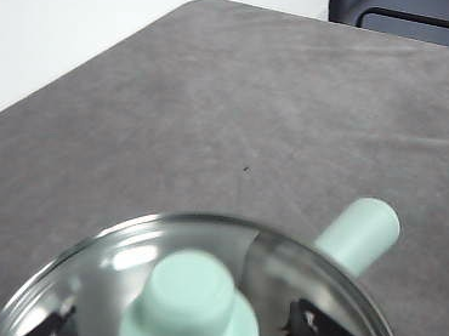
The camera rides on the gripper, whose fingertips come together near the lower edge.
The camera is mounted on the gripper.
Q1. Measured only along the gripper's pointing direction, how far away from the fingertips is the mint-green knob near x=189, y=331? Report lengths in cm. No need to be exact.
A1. Approx. 5 cm.

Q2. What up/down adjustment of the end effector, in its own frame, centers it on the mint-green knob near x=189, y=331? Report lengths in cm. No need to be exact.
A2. 4 cm down.

